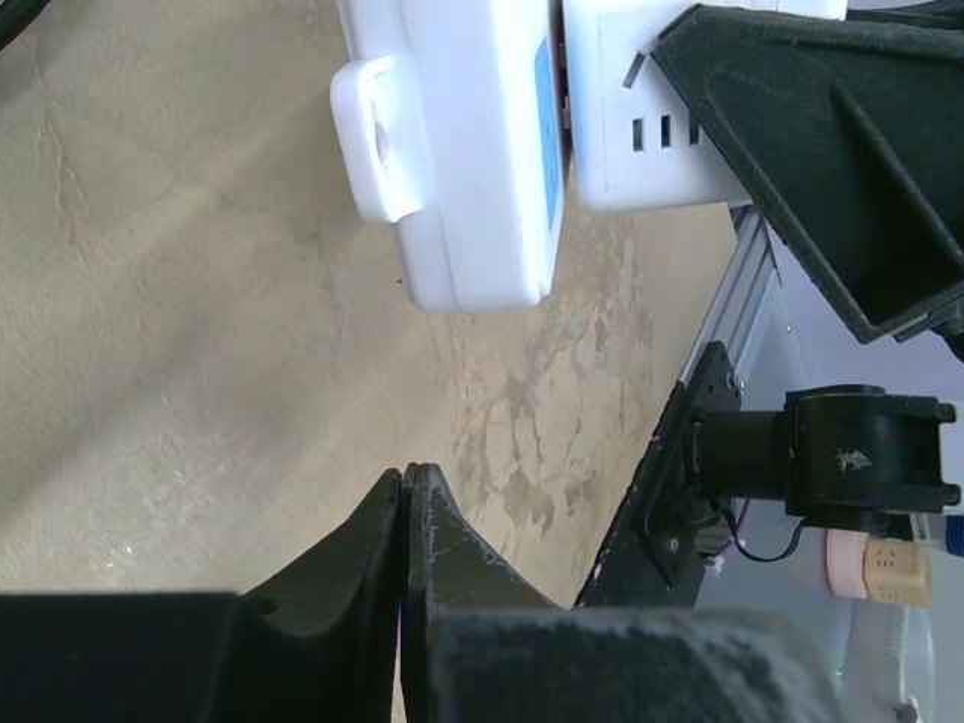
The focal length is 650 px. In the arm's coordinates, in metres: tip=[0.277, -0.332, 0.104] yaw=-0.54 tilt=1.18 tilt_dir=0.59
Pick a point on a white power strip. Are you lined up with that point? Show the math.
White power strip: at (648, 161)
Going straight down, the gripper lands at: (219, 469)
Offset right in the picture ≈ 0.031 m
Offset up in the picture ≈ 0.071 m
Picture right, in the arm's axes = (cos(yaw), sin(yaw)) = (cos(-0.54), sin(-0.54)) = (0.858, -0.514)
Picture up, in the arm's axes = (-sin(yaw), cos(yaw)) = (0.514, 0.858)
Move = offset right * picture right + offset up * picture up = 0.031 * (0.858, -0.514) + 0.071 * (0.514, 0.858) = (0.063, 0.045) m
New position = tip + move = (0.277, -0.332) + (0.063, 0.045) = (0.340, -0.287) m
Distance to move = sqrt(0.063^2 + 0.045^2) = 0.077 m
Lined up (within 0.02 m)? 0.077 >= 0.02, so no
